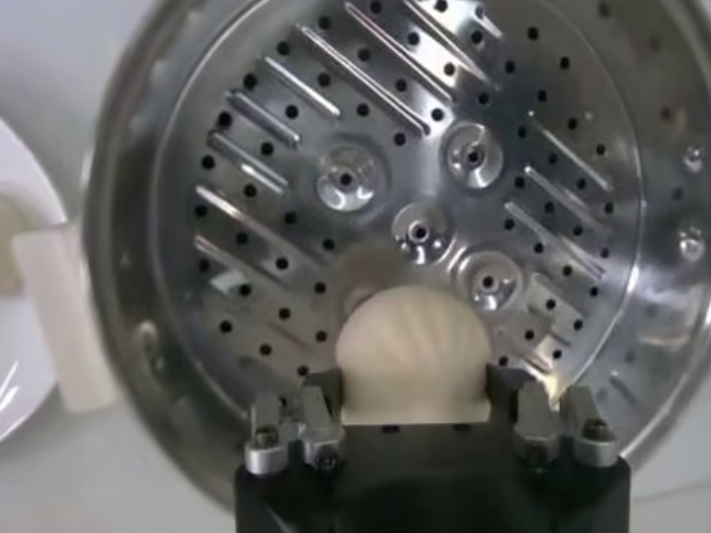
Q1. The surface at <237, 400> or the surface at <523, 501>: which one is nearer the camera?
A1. the surface at <523, 501>

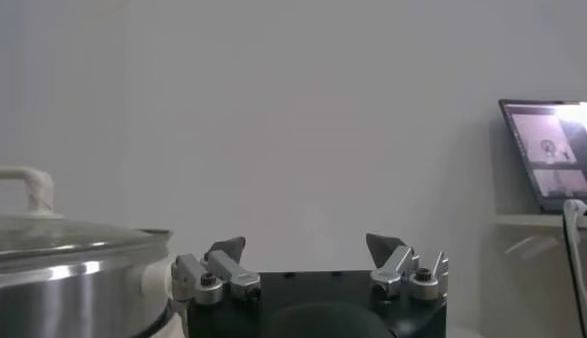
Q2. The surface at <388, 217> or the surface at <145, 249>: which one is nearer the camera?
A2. the surface at <145, 249>

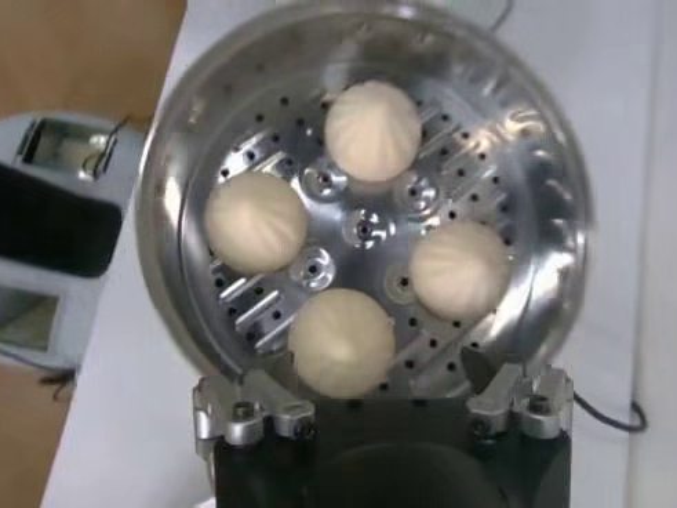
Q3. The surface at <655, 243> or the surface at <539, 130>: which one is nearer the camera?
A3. the surface at <539, 130>

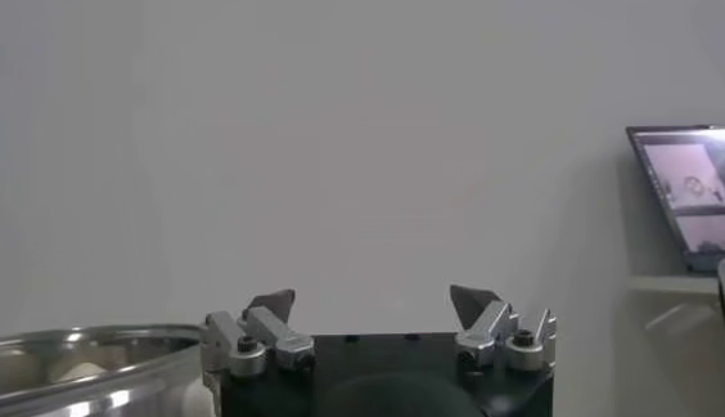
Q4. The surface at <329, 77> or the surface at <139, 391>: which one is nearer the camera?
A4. the surface at <139, 391>

